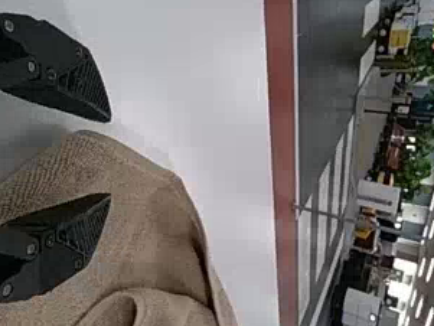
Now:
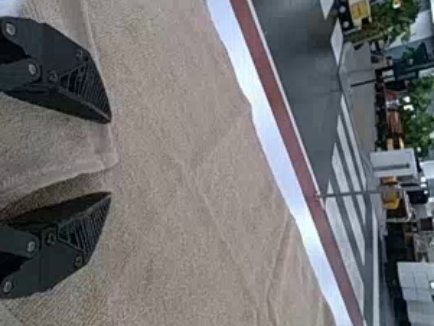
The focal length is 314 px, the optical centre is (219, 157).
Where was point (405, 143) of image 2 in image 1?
[395, 180]
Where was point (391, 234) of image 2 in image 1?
[351, 261]
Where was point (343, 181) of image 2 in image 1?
[325, 200]
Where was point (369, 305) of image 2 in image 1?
[308, 319]
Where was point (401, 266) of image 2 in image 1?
[350, 292]
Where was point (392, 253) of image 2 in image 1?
[346, 278]
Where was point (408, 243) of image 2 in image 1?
[365, 273]
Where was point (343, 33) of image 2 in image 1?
[375, 57]
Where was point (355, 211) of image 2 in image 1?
[325, 231]
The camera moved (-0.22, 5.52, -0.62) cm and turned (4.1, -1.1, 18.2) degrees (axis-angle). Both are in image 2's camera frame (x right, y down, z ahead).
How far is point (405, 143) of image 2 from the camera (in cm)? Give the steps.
Same point in image 1: (395, 180)
Lens distortion: small
Without the rotation = (395, 180) rotated by (-4.1, 1.1, -18.2) degrees = (405, 145)
Parallax in y = 145 − 143 = 2 px, too small to triangulate
Estimated depth ≈ 973.3 cm
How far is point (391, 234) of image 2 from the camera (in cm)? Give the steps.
Same point in image 1: (351, 261)
Lens distortion: small
Without the rotation = (351, 261) rotated by (-4.1, 1.1, -18.2) degrees = (391, 238)
Parallax in y = 238 − 234 = 4 px, too small to triangulate
Estimated depth ≈ 807.2 cm
